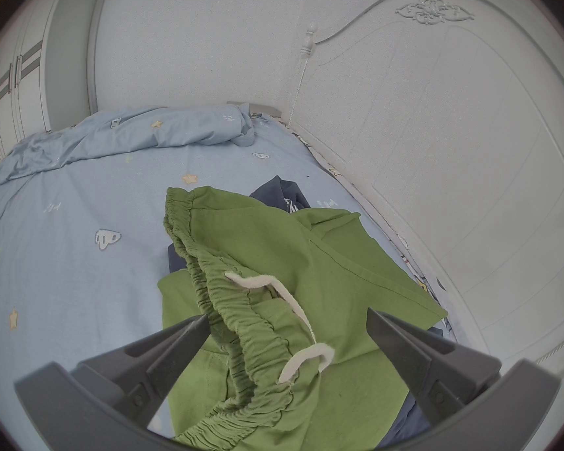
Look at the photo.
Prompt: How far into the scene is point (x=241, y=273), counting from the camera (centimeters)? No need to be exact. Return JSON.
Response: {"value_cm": 12}

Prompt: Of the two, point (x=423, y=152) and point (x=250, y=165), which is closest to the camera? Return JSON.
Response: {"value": "point (x=423, y=152)"}

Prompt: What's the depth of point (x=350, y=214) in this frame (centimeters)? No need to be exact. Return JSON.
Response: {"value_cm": 31}

